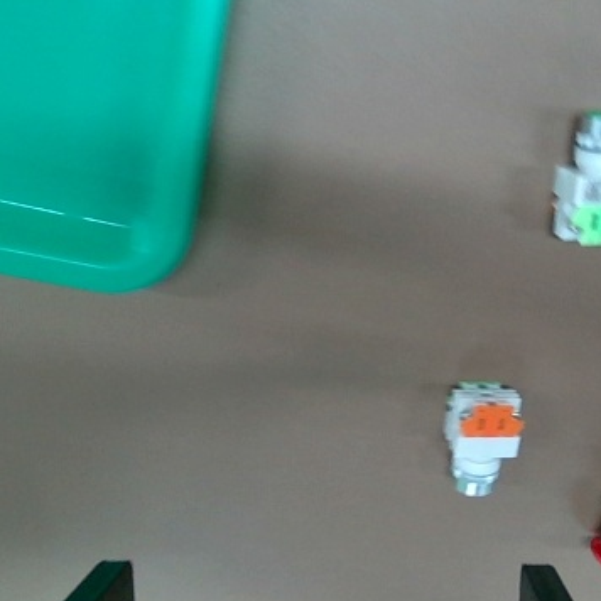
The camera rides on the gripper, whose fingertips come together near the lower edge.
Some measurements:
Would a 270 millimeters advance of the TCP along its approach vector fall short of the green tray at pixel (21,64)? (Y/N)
N
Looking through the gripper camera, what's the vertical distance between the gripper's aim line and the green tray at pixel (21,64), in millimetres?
167 millimeters up
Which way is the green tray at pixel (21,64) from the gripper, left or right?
left
